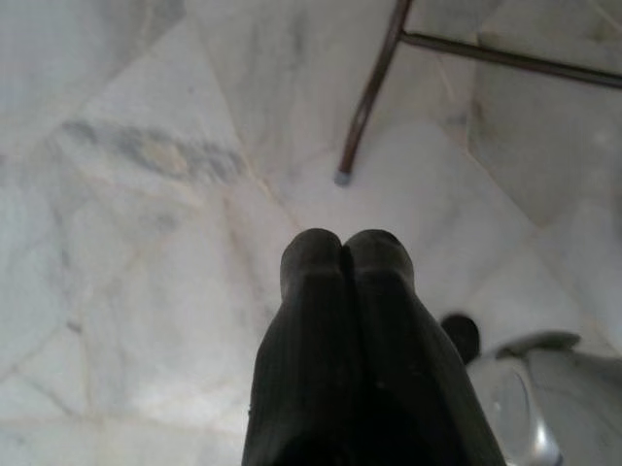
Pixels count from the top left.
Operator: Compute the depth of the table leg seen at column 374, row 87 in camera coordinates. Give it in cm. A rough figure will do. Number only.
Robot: 56
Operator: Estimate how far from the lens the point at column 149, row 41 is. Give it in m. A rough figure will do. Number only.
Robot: 0.76
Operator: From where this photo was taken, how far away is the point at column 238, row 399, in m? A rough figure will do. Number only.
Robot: 0.65
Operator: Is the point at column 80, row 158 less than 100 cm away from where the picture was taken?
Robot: Yes.
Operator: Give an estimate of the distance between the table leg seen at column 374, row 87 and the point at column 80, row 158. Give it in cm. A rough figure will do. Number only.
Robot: 56
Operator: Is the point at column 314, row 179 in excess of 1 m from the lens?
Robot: No.
